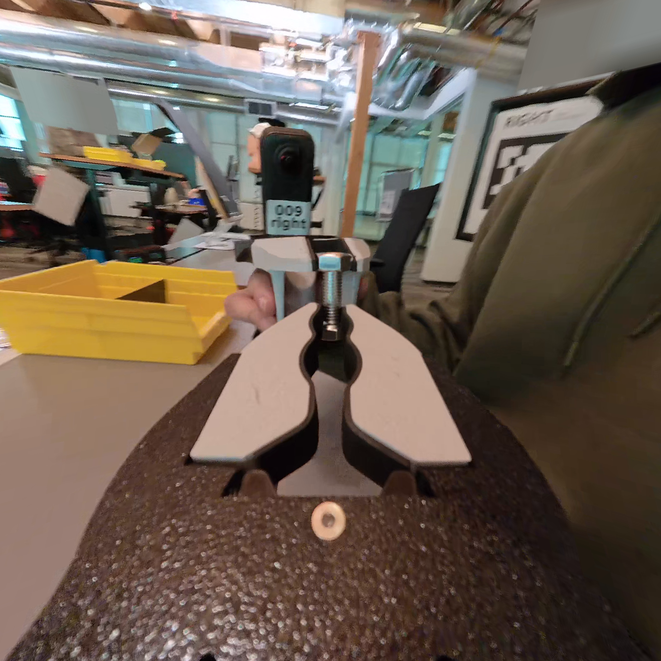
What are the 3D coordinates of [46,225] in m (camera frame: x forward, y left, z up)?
(3.048, 3.120, 1.152)

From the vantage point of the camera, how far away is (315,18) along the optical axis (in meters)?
2.776

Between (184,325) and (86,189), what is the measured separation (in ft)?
11.448

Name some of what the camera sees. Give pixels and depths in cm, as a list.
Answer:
- tabletop (89, 411): 32.6 cm
- nut (332, 334): 13.3 cm

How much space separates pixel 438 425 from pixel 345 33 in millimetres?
4540

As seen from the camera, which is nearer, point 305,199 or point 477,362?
point 305,199

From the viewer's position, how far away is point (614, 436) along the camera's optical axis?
0.577ft

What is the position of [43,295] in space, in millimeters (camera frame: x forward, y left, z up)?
(366, 379, 46)

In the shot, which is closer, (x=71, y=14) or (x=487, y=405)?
(x=487, y=405)

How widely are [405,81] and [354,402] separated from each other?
513.9cm

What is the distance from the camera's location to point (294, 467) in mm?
75

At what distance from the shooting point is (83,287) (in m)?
0.528

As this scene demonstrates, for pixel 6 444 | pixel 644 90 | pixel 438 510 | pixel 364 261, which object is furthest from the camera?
pixel 6 444

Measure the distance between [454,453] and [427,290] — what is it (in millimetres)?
4102

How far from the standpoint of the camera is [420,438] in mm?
67

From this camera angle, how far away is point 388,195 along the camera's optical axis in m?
1.916

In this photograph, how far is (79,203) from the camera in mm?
2717

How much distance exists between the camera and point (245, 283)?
2.661 feet
